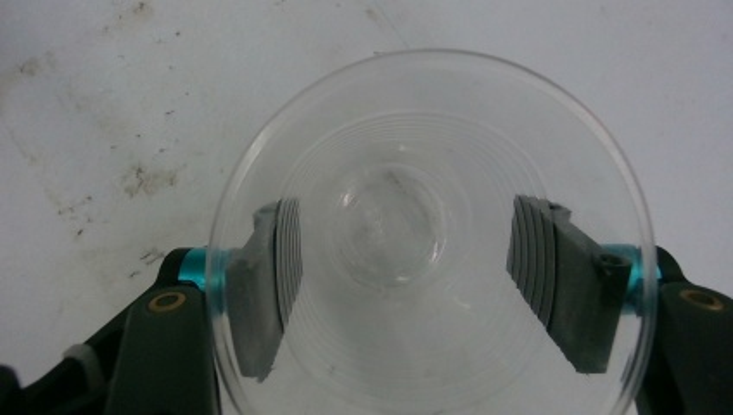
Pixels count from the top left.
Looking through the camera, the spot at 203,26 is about 6.2 in away.
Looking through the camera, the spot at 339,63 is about 6.3 in away.
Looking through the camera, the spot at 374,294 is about 5.4 in away.
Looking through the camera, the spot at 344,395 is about 5.2 in away.
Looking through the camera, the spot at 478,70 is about 6.2 in away.
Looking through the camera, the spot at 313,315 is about 5.2 in away.
